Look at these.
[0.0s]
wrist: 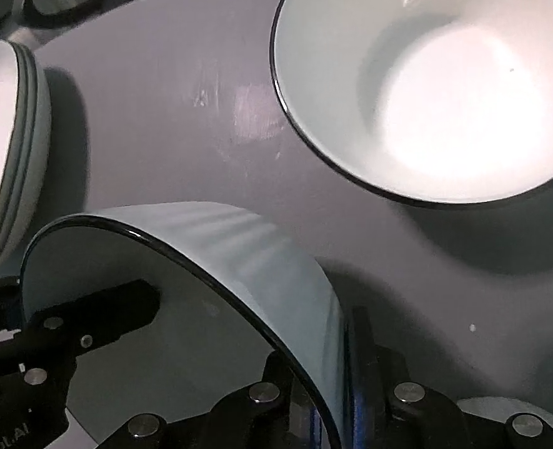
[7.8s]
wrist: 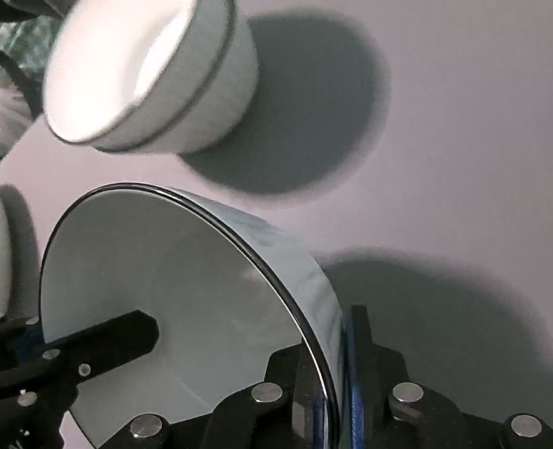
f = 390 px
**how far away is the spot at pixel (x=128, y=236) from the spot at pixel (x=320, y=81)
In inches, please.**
5.3

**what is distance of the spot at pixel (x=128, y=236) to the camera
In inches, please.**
5.6

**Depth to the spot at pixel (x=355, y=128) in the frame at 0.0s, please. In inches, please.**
5.7

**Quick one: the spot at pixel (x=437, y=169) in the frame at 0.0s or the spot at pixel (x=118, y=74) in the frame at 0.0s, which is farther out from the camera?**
spot at pixel (x=118, y=74) in the frame at 0.0s

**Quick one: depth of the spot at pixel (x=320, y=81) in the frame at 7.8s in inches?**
8.2

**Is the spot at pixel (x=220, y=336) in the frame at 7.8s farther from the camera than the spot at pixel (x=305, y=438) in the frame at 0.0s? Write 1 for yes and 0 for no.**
1

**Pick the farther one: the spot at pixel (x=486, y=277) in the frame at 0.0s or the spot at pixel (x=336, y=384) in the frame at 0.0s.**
spot at pixel (x=486, y=277) in the frame at 0.0s

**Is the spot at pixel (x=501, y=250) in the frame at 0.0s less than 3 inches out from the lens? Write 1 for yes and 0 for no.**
0

